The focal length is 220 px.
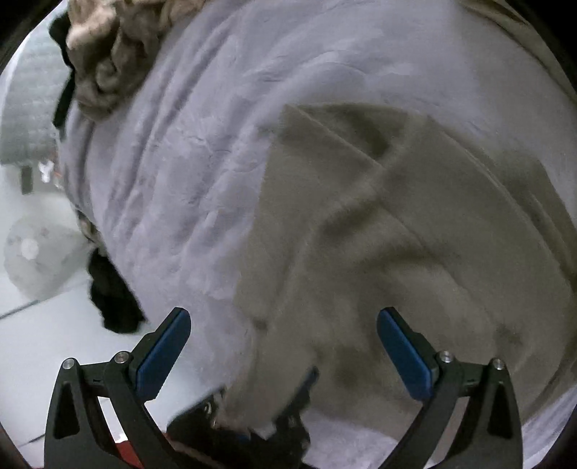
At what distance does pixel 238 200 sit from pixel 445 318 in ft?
0.683

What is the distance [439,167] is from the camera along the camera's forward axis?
12.0cm

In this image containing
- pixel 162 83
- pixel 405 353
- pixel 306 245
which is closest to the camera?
pixel 405 353

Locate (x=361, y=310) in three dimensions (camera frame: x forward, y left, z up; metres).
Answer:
(0.165, -0.060, -0.053)

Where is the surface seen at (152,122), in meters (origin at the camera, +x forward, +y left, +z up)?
(0.259, 0.202, 0.186)

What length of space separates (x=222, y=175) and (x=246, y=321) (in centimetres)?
15.6

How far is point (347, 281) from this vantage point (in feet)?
0.548

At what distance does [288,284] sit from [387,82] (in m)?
0.184

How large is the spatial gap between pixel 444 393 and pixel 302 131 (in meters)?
0.184

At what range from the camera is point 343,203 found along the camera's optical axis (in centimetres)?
15.2

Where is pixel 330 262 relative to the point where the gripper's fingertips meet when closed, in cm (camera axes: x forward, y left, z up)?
(3.9, -3.3, 2.3)

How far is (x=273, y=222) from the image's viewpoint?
0.188 metres

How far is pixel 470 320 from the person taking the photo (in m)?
0.118

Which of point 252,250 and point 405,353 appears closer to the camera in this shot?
point 405,353

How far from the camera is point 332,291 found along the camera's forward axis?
17.4 cm

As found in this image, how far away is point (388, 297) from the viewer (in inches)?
6.01

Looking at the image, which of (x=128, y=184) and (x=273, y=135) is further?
(x=128, y=184)

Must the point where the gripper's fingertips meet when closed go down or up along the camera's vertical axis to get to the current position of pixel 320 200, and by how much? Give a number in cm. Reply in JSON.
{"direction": "up", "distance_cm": 6.9}

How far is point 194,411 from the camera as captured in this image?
0.442ft

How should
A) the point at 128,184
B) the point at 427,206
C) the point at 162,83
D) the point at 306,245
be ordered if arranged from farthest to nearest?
the point at 128,184
the point at 162,83
the point at 306,245
the point at 427,206

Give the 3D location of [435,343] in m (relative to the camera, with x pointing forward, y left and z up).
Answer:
(0.134, -0.119, -0.079)

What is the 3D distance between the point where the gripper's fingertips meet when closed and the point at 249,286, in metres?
0.085

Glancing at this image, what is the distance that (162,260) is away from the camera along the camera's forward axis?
0.298 meters

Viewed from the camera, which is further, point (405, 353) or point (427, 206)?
point (427, 206)

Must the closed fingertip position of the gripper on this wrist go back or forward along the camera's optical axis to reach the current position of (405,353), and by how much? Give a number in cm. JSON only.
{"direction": "back", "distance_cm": 4.9}

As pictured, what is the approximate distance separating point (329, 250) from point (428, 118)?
0.414ft
